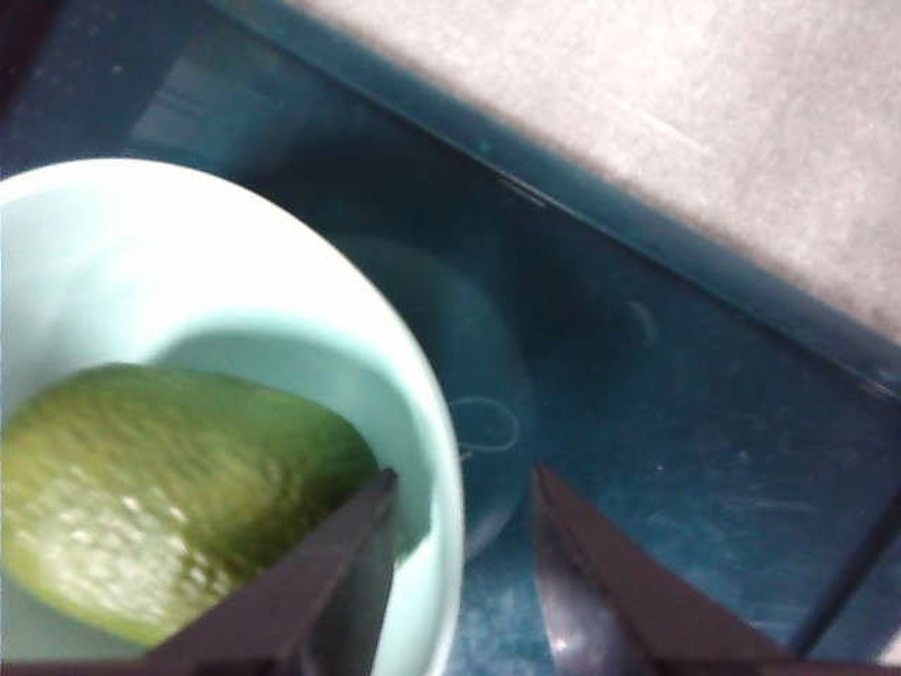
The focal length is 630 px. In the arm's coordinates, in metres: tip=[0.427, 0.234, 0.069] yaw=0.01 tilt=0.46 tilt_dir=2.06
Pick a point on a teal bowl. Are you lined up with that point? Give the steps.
Teal bowl: at (211, 269)
Going straight down, the gripper lands at: (466, 488)
Offset right in the picture: about -0.054 m
Offset up in the picture: about 0.043 m
Picture right, in the arm's axes = (cos(yaw), sin(yaw)) = (cos(0.01), sin(0.01)) = (1.000, 0.010)
Picture up, in the arm's axes = (-sin(yaw), cos(yaw)) = (-0.010, 1.000)
Move = offset right * picture right + offset up * picture up = -0.054 * (1.000, 0.010) + 0.043 * (-0.010, 1.000) = (-0.054, 0.042) m
Goal = tip + move = (0.427, 0.234) + (-0.054, 0.042) = (0.373, 0.276) m
Length of the move = sqrt((-0.054)^2 + 0.042^2) = 0.068 m
Lined up (within 0.02 m)? 0.068 >= 0.02, so no
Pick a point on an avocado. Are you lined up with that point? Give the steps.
Avocado: at (155, 493)
Going straight down, the gripper lands at: (466, 488)
Offset right in the picture: about -0.051 m
Offset up in the picture: about 0.001 m
Picture right, in the arm's axes = (cos(yaw), sin(yaw)) = (cos(0.01), sin(0.01)) = (1.000, 0.010)
Picture up, in the arm's axes = (-sin(yaw), cos(yaw)) = (-0.010, 1.000)
Move = offset right * picture right + offset up * picture up = -0.051 * (1.000, 0.010) + 0.001 * (-0.010, 1.000) = (-0.051, 0.000) m
Goal = tip + move = (0.427, 0.234) + (-0.051, 0.000) = (0.376, 0.234) m
Length of the move = sqrt((-0.051)^2 + 0.000^2) = 0.051 m
Lined up (within 0.02 m)? 0.051 >= 0.02, so no
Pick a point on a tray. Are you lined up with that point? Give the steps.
Tray: at (634, 380)
Going straight down, the gripper lands at: (466, 488)
Offset right in the picture: about 0.033 m
Offset up in the picture: about 0.021 m
Picture right, in the arm's axes = (cos(yaw), sin(yaw)) = (cos(0.01), sin(0.01)) = (1.000, 0.010)
Picture up, in the arm's axes = (-sin(yaw), cos(yaw)) = (-0.010, 1.000)
Move = offset right * picture right + offset up * picture up = 0.033 * (1.000, 0.010) + 0.021 * (-0.010, 1.000) = (0.033, 0.021) m
Goal = tip + move = (0.427, 0.234) + (0.033, 0.021) = (0.460, 0.255) m
Length of the move = sqrt(0.033^2 + 0.021^2) = 0.039 m
Lined up (within 0.02 m)? 0.039 >= 0.02, so no
